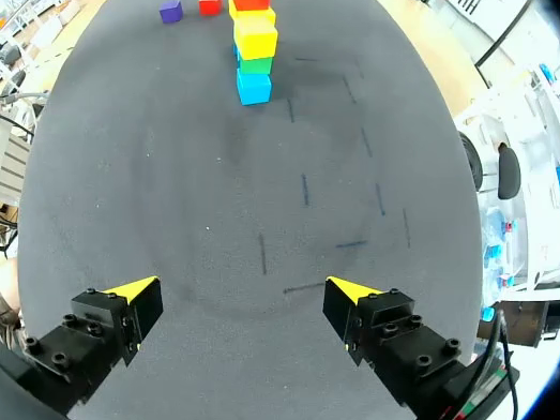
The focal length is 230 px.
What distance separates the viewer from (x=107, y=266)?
17.4cm

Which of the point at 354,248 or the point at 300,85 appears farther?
the point at 300,85

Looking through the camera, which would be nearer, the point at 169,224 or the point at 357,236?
the point at 169,224

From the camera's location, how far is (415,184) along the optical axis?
0.236 m

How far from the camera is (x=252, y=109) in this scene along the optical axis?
22.3 cm

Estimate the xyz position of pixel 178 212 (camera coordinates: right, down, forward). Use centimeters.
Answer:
(-9.3, 0.3, 19.5)

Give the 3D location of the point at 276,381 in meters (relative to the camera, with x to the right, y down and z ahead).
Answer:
(0.003, 0.172, 0.179)

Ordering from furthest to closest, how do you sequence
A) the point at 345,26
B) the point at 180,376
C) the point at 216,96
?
the point at 345,26 > the point at 216,96 > the point at 180,376

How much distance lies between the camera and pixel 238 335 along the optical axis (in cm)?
18.3

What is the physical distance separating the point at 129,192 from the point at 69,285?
0.454 feet

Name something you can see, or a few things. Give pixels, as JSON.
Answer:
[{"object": "loose red cube", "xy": [209, 3]}]

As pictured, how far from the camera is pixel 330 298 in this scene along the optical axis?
0.103m

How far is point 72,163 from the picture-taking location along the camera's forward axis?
7.21 inches

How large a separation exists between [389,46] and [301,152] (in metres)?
0.292

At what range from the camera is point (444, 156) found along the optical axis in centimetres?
25.4

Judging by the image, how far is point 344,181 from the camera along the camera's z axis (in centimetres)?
22.2

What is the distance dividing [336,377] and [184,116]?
324 mm

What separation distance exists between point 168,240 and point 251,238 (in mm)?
77
